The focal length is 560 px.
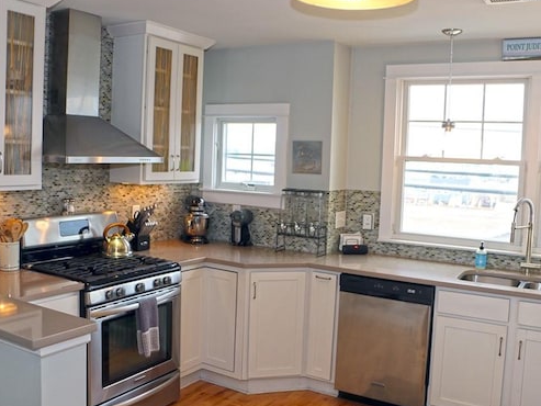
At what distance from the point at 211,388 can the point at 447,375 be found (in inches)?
63.0

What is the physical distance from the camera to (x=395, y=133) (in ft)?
13.8

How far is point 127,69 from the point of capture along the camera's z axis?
3.86m

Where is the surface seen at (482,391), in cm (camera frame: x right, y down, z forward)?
(128, 114, 340)

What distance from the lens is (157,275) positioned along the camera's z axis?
3.47m

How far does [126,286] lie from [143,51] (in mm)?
1597

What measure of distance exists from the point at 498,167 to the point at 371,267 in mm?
1175

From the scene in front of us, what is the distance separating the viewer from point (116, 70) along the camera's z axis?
3918 mm

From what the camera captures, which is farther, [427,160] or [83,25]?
[427,160]

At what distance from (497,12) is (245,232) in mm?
2366

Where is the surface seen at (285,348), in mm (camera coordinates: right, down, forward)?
(107, 1008, 3907)

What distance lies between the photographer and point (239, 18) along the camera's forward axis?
3.49 metres

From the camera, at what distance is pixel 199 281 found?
3.90 metres

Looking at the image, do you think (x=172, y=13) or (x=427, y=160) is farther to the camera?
(x=427, y=160)

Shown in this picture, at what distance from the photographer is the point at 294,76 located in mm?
4233

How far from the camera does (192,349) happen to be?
3.92 metres

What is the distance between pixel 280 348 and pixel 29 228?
1813 millimetres

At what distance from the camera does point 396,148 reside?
13.9 feet

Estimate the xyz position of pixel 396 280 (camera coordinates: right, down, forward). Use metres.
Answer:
(0.80, 0.49, 3.56)

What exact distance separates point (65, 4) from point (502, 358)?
11.0 feet
